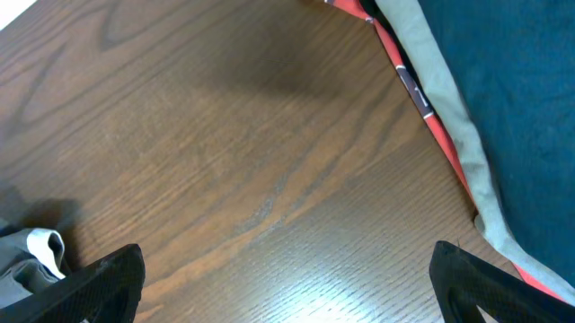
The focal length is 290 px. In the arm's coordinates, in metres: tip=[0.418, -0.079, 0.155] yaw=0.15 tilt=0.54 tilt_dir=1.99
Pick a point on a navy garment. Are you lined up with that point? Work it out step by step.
Navy garment: at (506, 39)
Where the gripper would land: (315, 217)
Offset right in the image ≈ 0.130 m
Offset up in the image ≈ 0.123 m
Image right, in the arm's axes = (cos(yaw), sin(yaw)) = (cos(0.15), sin(0.15)) = (0.989, 0.149)
Image up, in the arm's axes = (-sin(yaw), cos(yaw)) = (-0.149, 0.989)
Move = offset right * image right + offset up * image up = 0.130 * (0.989, 0.149) + 0.123 * (-0.149, 0.989) = (0.110, 0.141) m
New position = tip + move = (0.418, -0.079) + (0.110, 0.141) = (0.528, 0.062) m
Length of the move = sqrt(0.110^2 + 0.141^2) = 0.179 m
Lined up (within 0.02 m)? 0.179 >= 0.02, so no
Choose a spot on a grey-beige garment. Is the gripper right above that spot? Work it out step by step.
Grey-beige garment: at (462, 131)
Where the gripper would land: (315, 217)
Offset right in the image ≈ 0.109 m
Offset up in the image ≈ 0.066 m
Image right, in the arm's axes = (cos(yaw), sin(yaw)) = (cos(0.15), sin(0.15)) = (0.989, 0.149)
Image up, in the arm's axes = (-sin(yaw), cos(yaw)) = (-0.149, 0.989)
Move = offset right * image right + offset up * image up = 0.109 * (0.989, 0.149) + 0.066 * (-0.149, 0.989) = (0.098, 0.082) m
New position = tip + move = (0.418, -0.079) + (0.098, 0.082) = (0.516, 0.003) m
Length of the move = sqrt(0.098^2 + 0.082^2) = 0.128 m
Lined up (within 0.02 m)? 0.128 >= 0.02, so no
